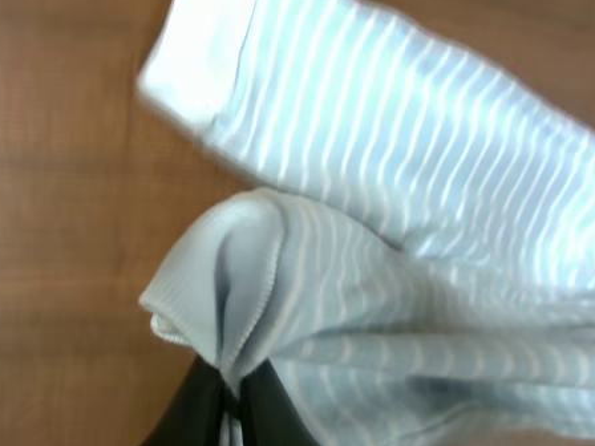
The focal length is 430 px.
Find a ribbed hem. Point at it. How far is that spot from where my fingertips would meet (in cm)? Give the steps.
Where the fingertips would meet: at (231, 364), depth ≈ 9.5 cm
Ribbed hem: at (186, 82), depth ≈ 16.8 cm
Forward = object depth - fingertip depth = 16.8 - 9.5 = 7.3 cm
Right of the fingertips ≈ -1.8 cm
Down from the fingertips ≈ -8.4 cm
Straight-line distance = √(forward² + right² + down²) = √(7.3² + (-1.8)² + (-8.4)²) = 11.3 cm
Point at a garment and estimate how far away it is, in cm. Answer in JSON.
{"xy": [430, 271], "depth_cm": 20.0}
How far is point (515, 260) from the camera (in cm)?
21.7
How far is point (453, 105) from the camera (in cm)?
20.0
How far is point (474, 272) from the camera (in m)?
0.209
